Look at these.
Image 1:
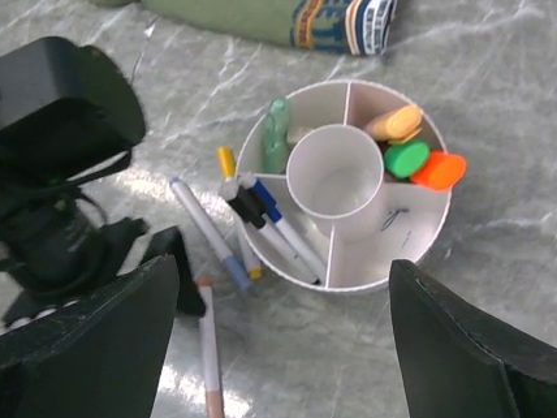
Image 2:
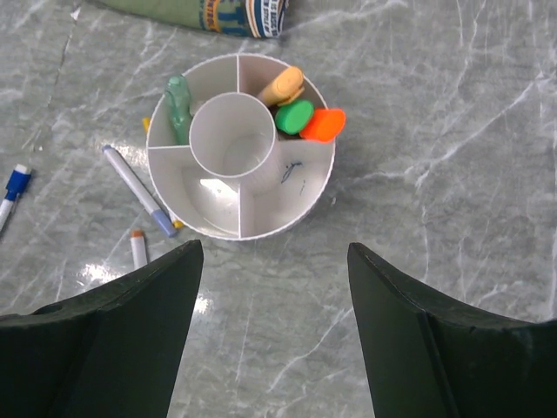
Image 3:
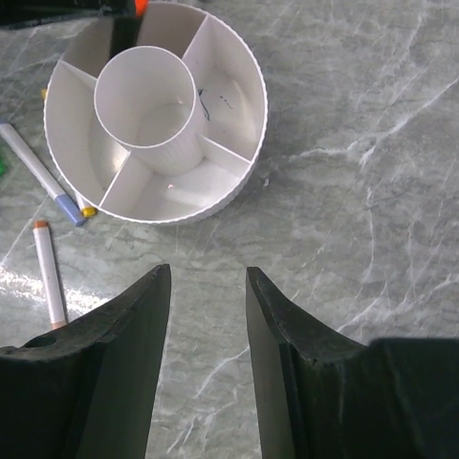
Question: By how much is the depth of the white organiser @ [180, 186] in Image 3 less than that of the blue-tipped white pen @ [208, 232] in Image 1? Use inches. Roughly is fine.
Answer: 6

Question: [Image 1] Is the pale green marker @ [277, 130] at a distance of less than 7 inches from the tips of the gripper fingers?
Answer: nope

